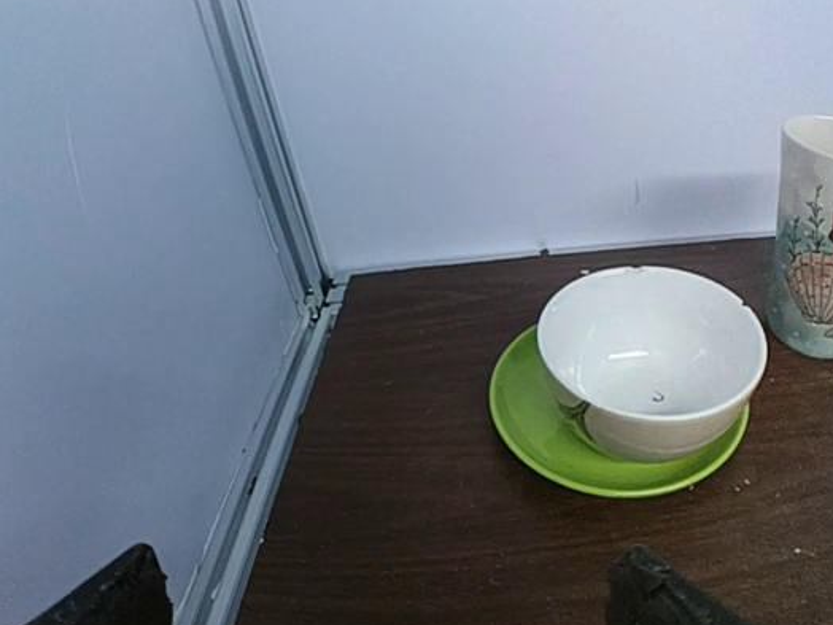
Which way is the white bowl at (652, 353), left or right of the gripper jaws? right
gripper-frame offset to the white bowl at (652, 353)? right by 153 millimetres / down by 54 millimetres / forward by 184 millimetres
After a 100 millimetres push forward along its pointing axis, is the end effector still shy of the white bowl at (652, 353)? yes
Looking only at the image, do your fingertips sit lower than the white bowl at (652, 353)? yes
